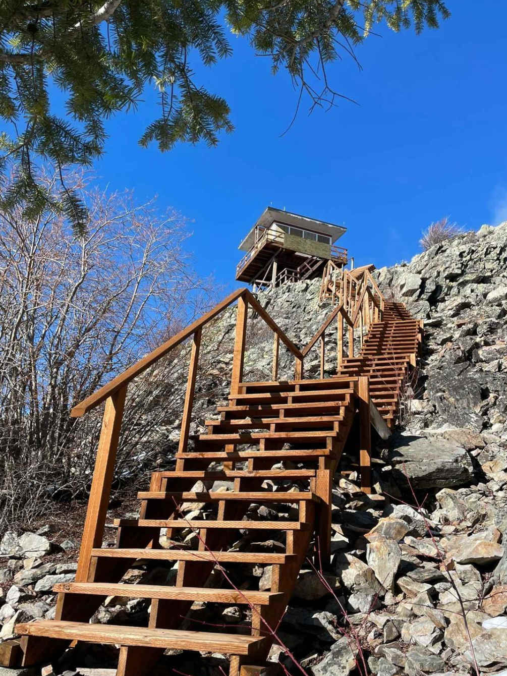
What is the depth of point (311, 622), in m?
3.09
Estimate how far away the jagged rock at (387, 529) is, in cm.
396.3
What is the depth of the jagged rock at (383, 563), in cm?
348.6
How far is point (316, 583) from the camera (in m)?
3.39
